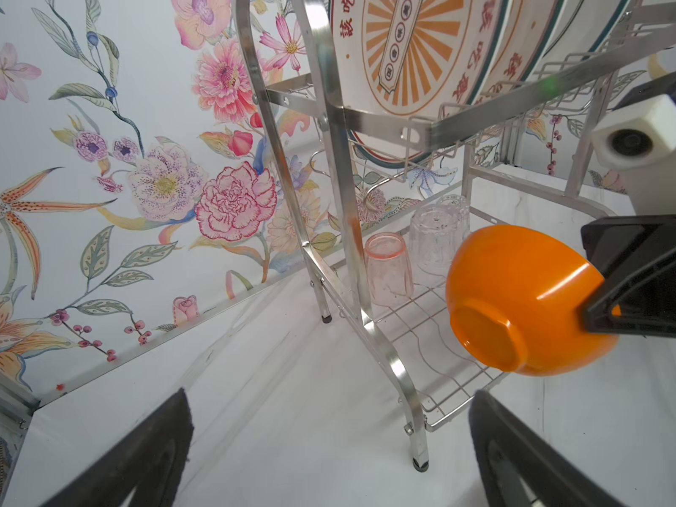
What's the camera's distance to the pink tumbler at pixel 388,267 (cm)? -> 38.1 cm
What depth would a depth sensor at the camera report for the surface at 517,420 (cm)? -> 8.0 cm
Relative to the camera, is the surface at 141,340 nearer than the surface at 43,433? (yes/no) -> No
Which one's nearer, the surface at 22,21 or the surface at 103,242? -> The surface at 22,21
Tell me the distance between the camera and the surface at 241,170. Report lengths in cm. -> 51.0 cm
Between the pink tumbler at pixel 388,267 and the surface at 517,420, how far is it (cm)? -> 30.3 cm
